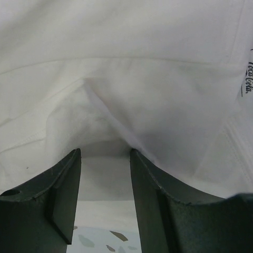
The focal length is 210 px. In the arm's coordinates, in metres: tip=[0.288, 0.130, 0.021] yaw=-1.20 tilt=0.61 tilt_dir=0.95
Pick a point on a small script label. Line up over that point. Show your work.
Small script label: pixel (250, 79)
Going straight down, the gripper lands at: (107, 151)
Gap right in the picture ≈ 0.080 m
Gap up in the picture ≈ 0.057 m
Picture right, in the arm's axes = (cos(yaw), sin(yaw)) = (cos(-1.20), sin(-1.20)) = (0.362, -0.932)
Picture up, in the arm's axes = (-sin(yaw), cos(yaw)) = (0.932, 0.362)
Move = gap right · picture right + gap up · picture up = 0.080 · (0.362, -0.932) + 0.057 · (0.932, 0.362) = (0.082, -0.054) m
Target = tip + move = (0.288, 0.130) + (0.082, -0.054) = (0.370, 0.076) m
Length of the move = √(0.082² + (-0.054)²) = 0.098 m
Lined up before moving (within 0.02 m)? 0.098 ≥ 0.02, so no
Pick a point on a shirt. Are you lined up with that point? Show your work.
Shirt: pixel (93, 110)
Going straight down, the gripper lands at: (107, 151)
Gap right in the picture ≈ -0.011 m
Gap up in the picture ≈ 0.031 m
Picture right, in the arm's axes = (cos(yaw), sin(yaw)) = (cos(-1.20), sin(-1.20)) = (0.362, -0.932)
Picture up, in the arm's axes = (-sin(yaw), cos(yaw)) = (0.932, 0.362)
Move = gap right · picture right + gap up · picture up = -0.011 · (0.362, -0.932) + 0.031 · (0.932, 0.362) = (0.025, 0.021) m
Target = tip + move = (0.288, 0.130) + (0.025, 0.021) = (0.313, 0.151) m
Length of the move = √(0.025² + 0.021²) = 0.033 m
Lined up (within 0.02 m)? 0.033 ≥ 0.02, so no
